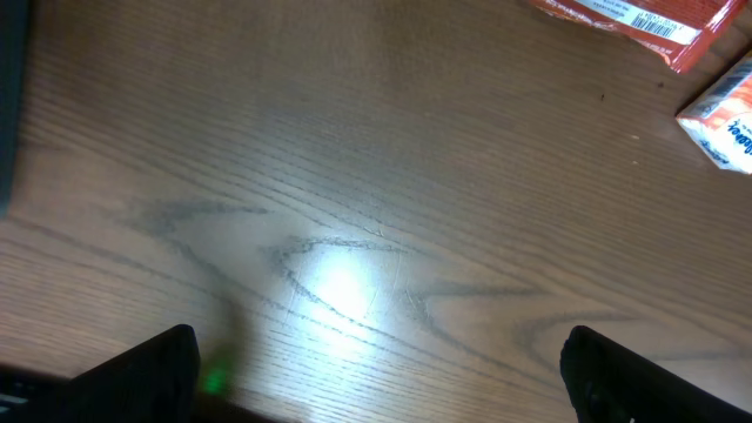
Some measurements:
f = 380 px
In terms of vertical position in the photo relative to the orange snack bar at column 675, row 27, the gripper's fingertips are further down.
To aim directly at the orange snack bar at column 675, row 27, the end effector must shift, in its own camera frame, up.
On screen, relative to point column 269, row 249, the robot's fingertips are lower.
